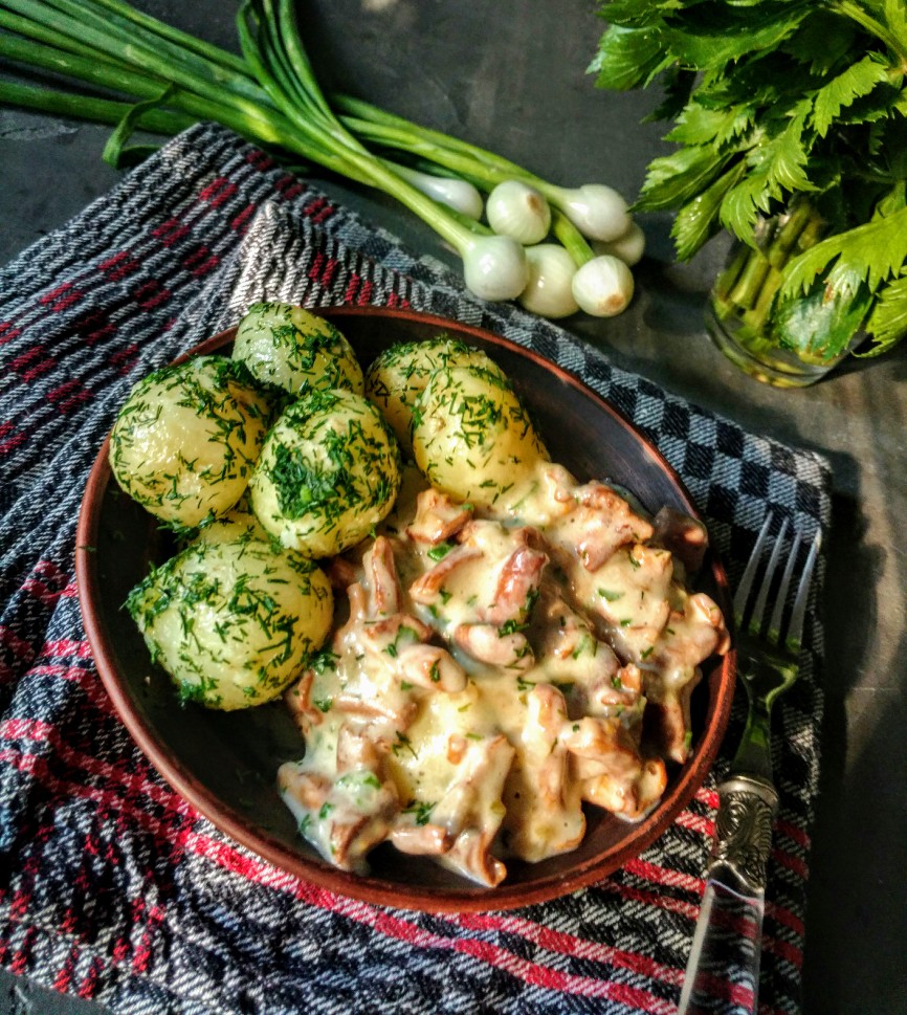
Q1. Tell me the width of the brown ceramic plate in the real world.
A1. 188 mm

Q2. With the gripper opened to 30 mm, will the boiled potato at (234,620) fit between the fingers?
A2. no

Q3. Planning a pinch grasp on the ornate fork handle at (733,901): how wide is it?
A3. 19 mm

